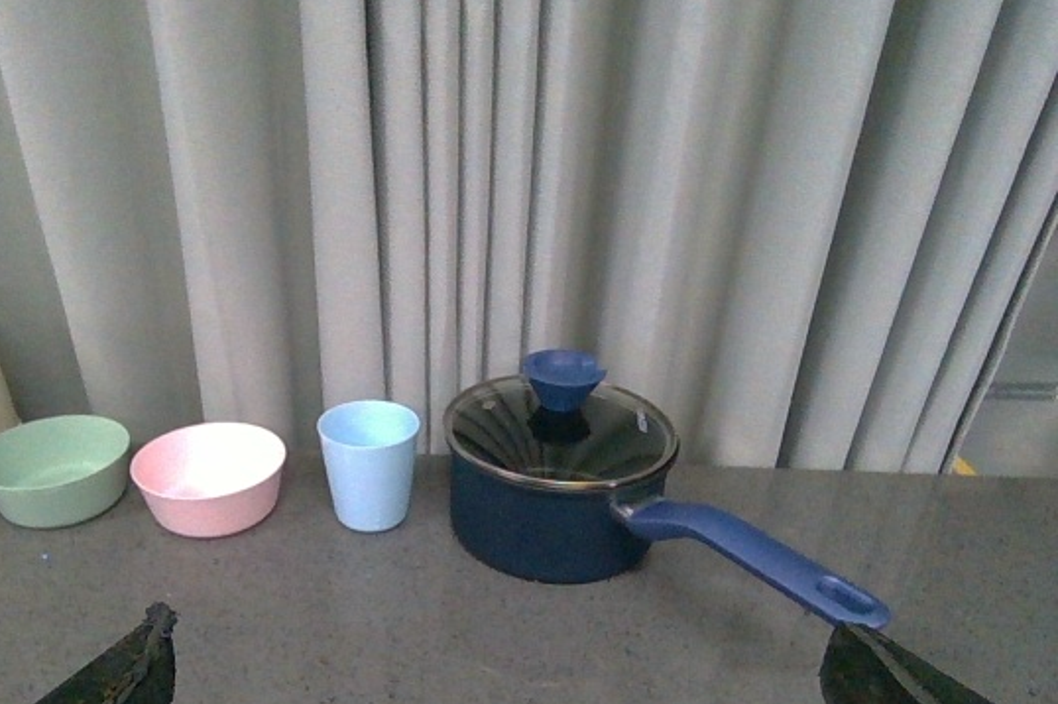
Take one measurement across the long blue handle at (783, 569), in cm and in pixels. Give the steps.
Actual size ~ 16.6 cm
Edge pixels: (636, 503), (889, 617)
Apparent size = sqrt((889 - 636)**2 + (617 - 503)**2) = 277 px
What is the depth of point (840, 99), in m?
0.53
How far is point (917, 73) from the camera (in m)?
0.53
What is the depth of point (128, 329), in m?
0.68
